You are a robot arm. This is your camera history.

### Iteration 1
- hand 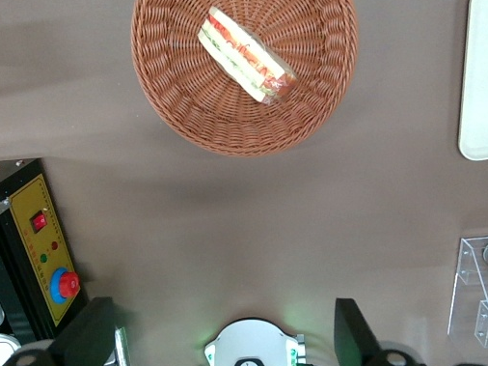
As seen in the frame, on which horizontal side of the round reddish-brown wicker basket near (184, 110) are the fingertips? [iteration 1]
Right.

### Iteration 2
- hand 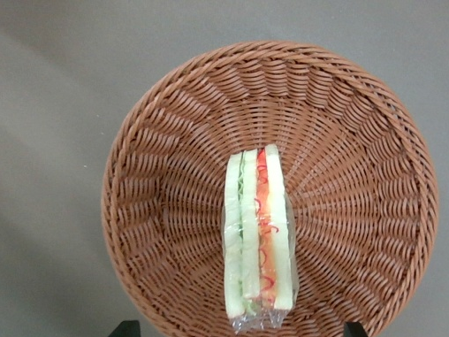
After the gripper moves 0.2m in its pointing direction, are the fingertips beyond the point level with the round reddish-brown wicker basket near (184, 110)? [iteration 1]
No.
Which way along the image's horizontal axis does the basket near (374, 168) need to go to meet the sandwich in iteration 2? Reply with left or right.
Left.
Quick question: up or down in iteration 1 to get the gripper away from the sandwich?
Down.
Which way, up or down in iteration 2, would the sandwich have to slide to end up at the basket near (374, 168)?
Up.
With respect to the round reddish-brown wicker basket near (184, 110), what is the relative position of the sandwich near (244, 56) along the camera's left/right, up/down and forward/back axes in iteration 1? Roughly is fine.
Right by 0.09m, up by 0.05m, back by 0.10m.
